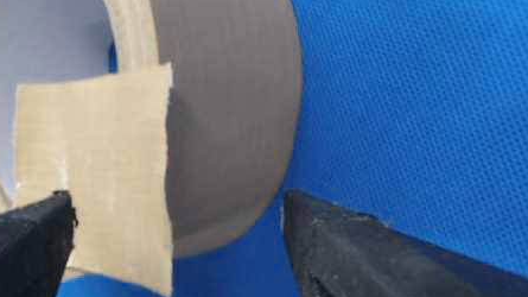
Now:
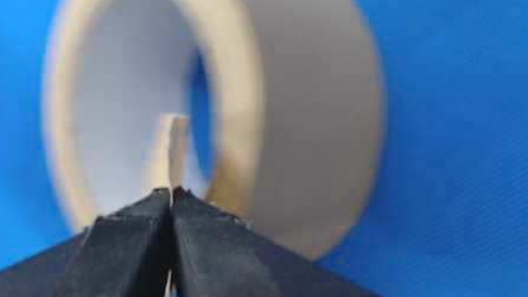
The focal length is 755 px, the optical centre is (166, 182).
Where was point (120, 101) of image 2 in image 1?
[32, 74]
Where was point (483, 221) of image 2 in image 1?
[399, 191]
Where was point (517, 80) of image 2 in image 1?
[432, 38]
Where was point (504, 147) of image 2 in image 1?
[420, 111]
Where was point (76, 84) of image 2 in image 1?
out of view
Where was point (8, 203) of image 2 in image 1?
out of view
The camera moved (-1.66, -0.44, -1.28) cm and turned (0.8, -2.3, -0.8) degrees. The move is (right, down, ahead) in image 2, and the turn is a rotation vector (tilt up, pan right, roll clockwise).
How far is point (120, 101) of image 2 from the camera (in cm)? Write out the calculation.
Same point in image 1: (32, 74)
Lens distortion: small
Without the rotation = (32, 74) rotated by (-0.8, 2.3, 0.8) degrees = (65, 84)
Shift in x = 65 − 120 = -55 px
Pixels from centre = 65 − 166 = -101 px
Depth = (focal length × move right − pixels from centre × move ahead) / shift = (755 × (-1.66) − (-101) × (-1.28)) / (-55) = (-1253.3 − 129.28) / (-55) = -1382.58 / (-55) = 25.1 cm
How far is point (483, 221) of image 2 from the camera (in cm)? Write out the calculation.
Same point in image 1: (399, 191)
Lens distortion: small
Without the rotation = (399, 191) rotated by (-0.8, 2.3, 0.8) degrees = (432, 205)
Shift in x = 432 − 483 = -51 px
Pixels from centre = 432 − 166 = 266 px
Depth = (focal length × move right − pixels from centre × move ahead) / shift = (755 × (-1.66) − 266 × (-1.28)) / (-51) = (-1253.3 − (-340.48)) / (-51) = -912.82 / (-51) = 17.9 cm
